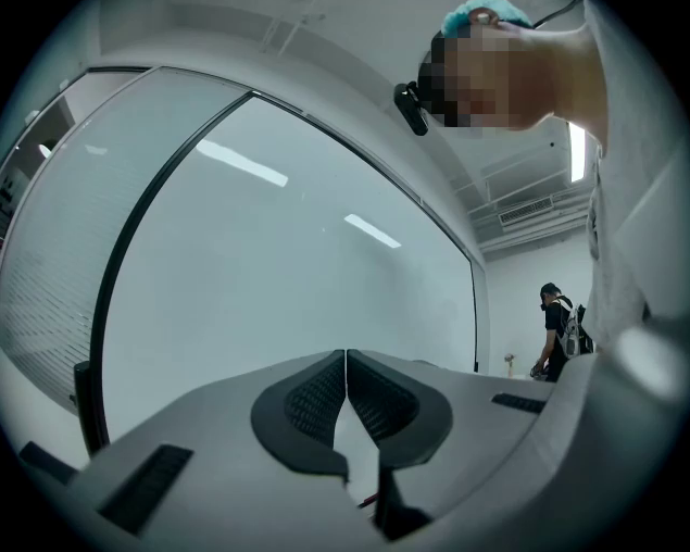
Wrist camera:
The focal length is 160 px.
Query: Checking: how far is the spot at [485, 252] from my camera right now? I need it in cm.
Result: 258.9 centimeters.
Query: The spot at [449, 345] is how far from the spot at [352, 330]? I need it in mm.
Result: 426 millimeters.
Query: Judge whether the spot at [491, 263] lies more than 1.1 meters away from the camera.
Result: Yes.
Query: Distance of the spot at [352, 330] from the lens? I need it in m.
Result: 0.272 meters.
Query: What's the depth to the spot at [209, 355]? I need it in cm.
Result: 14.9 centimeters.
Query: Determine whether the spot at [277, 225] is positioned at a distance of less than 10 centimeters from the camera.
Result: No.
